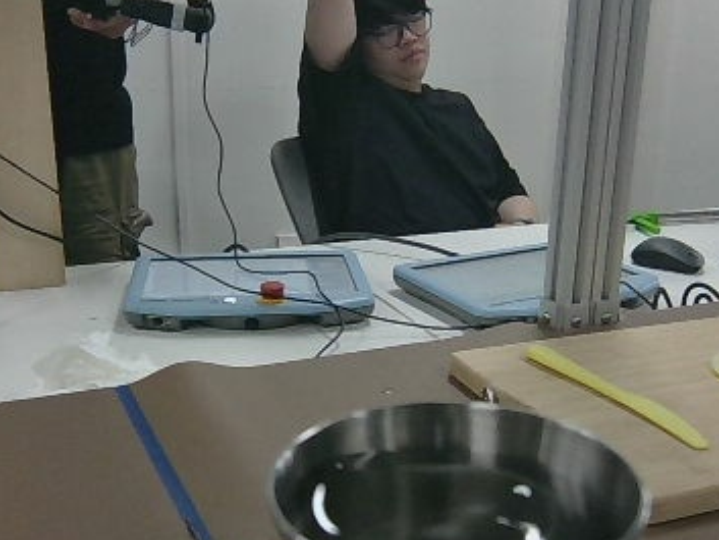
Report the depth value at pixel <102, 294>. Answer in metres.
1.229 m
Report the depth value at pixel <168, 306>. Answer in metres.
1.103 m
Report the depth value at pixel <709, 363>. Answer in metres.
0.693 m
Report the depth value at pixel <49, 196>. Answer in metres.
1.229 m
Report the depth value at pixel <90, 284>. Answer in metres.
1.267 m
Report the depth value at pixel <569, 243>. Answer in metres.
0.792 m
